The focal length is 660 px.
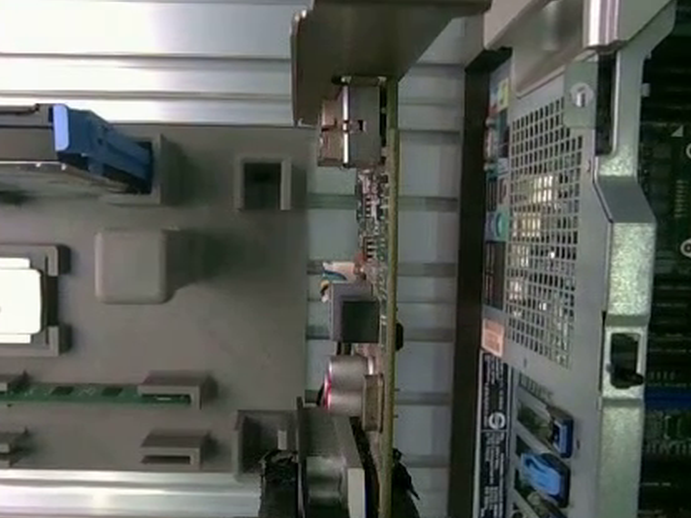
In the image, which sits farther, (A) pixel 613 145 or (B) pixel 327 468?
(A) pixel 613 145

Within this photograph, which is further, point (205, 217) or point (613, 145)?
point (205, 217)

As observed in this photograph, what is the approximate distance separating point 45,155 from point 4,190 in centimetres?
13.5

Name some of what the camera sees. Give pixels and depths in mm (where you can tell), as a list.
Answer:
- gpu (383, 292)
- holder (215, 335): 386 mm

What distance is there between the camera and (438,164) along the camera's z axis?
1.300 ft

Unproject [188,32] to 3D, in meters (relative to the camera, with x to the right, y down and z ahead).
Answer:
(-0.092, -0.133, 0.385)

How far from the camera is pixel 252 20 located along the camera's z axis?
1.270ft

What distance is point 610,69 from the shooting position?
250 mm

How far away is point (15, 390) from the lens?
362 mm

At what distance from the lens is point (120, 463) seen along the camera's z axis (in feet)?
1.255

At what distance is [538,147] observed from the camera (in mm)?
304

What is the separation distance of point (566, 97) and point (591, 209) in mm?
42

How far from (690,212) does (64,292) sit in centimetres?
36.7

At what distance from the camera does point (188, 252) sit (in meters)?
0.332

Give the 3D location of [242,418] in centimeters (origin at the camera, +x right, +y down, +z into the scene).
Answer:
(-6.0, 9.2, 37.3)

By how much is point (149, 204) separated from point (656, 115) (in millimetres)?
289

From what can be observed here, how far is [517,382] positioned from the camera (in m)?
0.386
